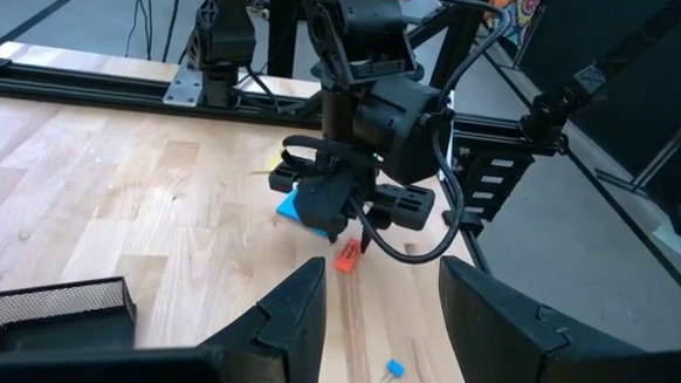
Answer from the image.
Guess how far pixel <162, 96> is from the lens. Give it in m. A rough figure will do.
From the lens, pixel <162, 96> is about 0.62 meters away.
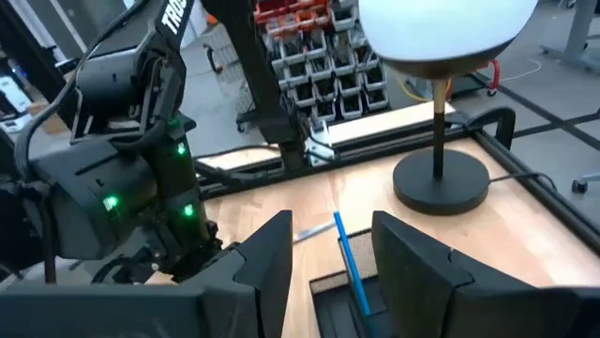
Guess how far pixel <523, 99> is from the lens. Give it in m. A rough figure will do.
From the lens, pixel <523, 99> is about 2.16 meters away.
